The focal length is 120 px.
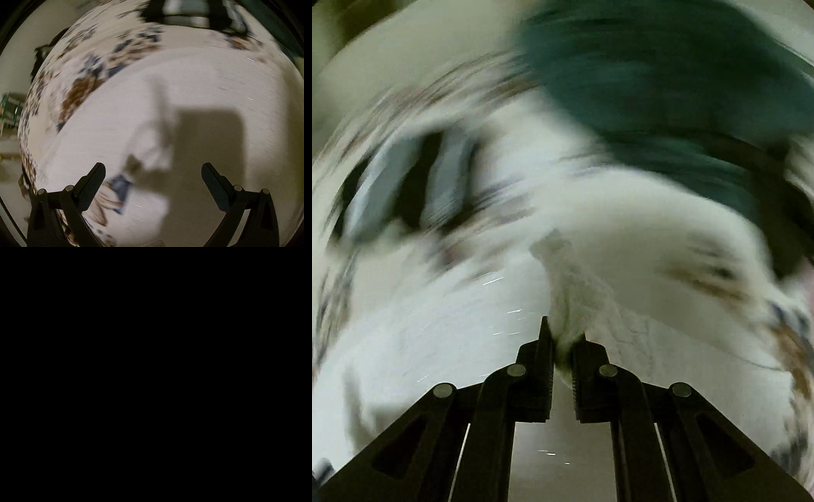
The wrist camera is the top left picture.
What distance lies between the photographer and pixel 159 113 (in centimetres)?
16.8

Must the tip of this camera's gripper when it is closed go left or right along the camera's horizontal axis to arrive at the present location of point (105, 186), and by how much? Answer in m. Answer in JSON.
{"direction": "left", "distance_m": 0.076}

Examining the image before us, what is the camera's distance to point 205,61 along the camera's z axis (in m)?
0.170

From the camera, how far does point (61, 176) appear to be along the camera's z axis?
6.98 inches

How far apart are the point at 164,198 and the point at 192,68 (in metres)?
0.210

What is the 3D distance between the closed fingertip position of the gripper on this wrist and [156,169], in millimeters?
31

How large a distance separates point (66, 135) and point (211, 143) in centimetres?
26.4

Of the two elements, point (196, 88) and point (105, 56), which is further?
point (105, 56)

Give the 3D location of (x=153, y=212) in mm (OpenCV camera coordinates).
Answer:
(2, 120, 138)

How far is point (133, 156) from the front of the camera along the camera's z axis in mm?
163

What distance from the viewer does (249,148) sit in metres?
0.129

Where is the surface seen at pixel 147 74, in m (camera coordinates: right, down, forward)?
(-0.009, -0.094, 0.185)

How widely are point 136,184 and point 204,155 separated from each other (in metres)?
0.104

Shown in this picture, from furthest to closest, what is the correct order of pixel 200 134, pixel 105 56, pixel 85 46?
1. pixel 85 46
2. pixel 105 56
3. pixel 200 134

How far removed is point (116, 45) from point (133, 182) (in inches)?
11.67

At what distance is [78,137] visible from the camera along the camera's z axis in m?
0.188

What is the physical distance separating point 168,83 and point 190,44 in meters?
0.116

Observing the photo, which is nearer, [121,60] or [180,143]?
[180,143]

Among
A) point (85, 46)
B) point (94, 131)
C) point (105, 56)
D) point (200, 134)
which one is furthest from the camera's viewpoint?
point (85, 46)

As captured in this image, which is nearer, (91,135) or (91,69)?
(91,135)

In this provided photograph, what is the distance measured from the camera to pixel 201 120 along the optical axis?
15.5cm

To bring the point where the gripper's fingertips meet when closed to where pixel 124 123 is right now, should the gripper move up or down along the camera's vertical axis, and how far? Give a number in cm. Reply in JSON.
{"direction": "up", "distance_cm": 4.3}

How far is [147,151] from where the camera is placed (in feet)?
0.527

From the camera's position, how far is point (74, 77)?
23.2 cm

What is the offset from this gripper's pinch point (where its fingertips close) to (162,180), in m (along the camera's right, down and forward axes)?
(0.014, 0.035, 0.019)

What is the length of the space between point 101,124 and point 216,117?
183 mm

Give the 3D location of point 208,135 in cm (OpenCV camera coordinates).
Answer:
(7.9, 0.8, 14.9)
